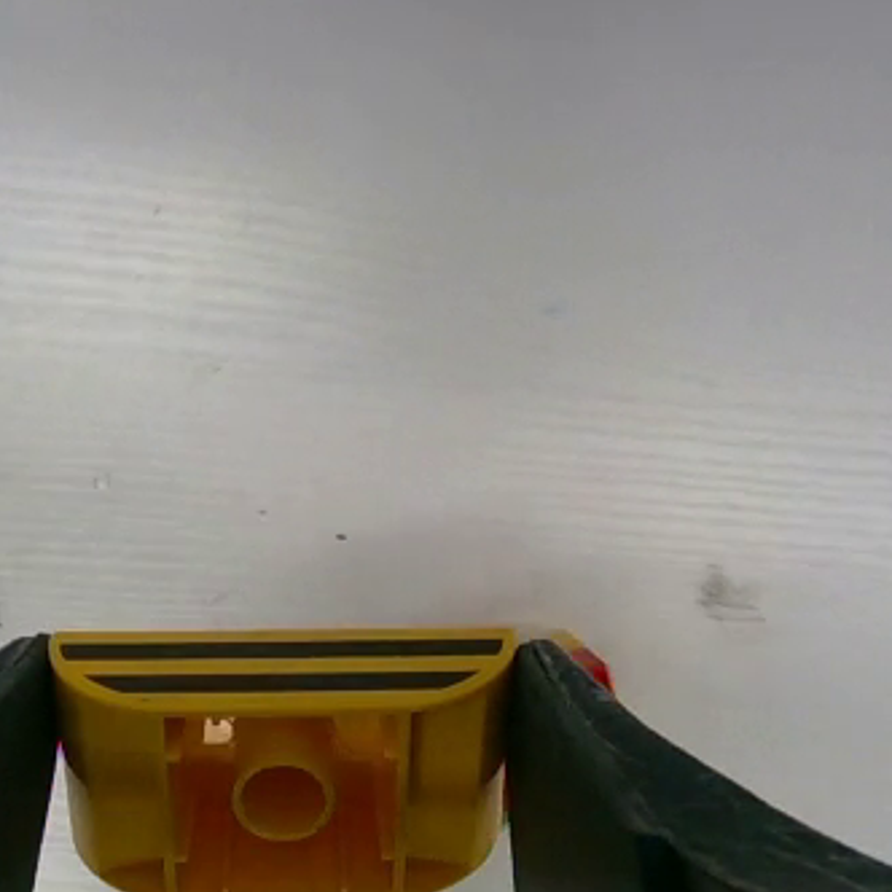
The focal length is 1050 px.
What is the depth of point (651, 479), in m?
0.272
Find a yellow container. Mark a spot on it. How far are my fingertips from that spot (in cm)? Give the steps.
Where the fingertips would meet: pixel (265, 667), depth ~ 14.9 cm
Yellow container: pixel (245, 761), depth ~ 12.8 cm
Ahead = object depth - fingertip depth = 12.8 - 14.9 = -2.1 cm
Right of the fingertips ~ -0.2 cm
Down from the fingertips ~ 0.9 cm
Distance = sqrt(ahead**2 + right**2 + down**2) = sqrt((-2.1)**2 + (-0.2)**2 + 0.9**2) = 2.3 cm
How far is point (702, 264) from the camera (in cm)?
26.5
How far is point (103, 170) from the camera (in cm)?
26.0
